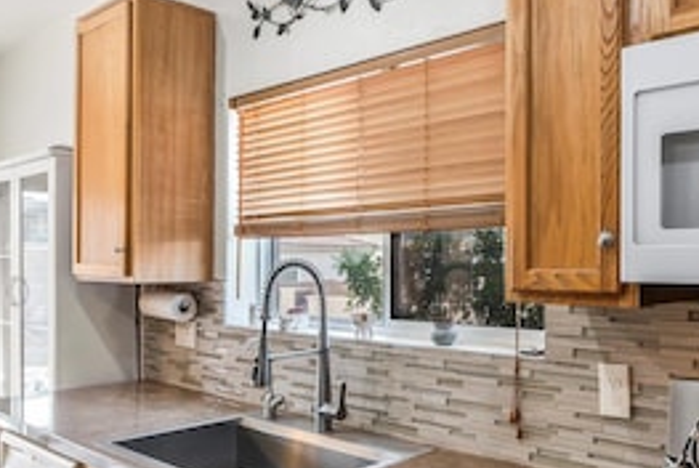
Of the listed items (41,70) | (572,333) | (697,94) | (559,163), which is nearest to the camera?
(697,94)

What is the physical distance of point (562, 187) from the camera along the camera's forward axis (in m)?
1.27

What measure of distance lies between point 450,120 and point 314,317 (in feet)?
3.09

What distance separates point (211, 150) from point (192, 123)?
0.12m

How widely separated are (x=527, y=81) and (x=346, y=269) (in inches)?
47.0

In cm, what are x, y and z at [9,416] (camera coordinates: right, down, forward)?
(-105, 60, 264)

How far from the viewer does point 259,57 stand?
8.76 ft

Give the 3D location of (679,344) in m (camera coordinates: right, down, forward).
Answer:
(0.68, 0.23, 1.36)

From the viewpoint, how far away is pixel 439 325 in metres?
2.07

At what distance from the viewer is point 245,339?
8.86 ft

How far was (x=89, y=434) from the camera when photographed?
2.28 m

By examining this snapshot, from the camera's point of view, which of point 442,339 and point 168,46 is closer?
point 442,339

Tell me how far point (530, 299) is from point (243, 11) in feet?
6.11

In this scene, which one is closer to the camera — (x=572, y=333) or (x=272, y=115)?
(x=572, y=333)

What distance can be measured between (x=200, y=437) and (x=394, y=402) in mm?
671

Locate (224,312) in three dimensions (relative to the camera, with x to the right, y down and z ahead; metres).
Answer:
(-0.43, 0.30, 2.85)

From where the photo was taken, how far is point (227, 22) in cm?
287

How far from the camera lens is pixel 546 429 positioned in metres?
1.62

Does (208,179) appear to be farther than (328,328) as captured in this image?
Yes

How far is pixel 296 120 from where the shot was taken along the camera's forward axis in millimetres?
2450

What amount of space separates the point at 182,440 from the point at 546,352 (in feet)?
4.05

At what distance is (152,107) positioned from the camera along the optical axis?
9.12 feet

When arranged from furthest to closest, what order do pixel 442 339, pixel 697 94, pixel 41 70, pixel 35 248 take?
pixel 41 70 → pixel 35 248 → pixel 442 339 → pixel 697 94
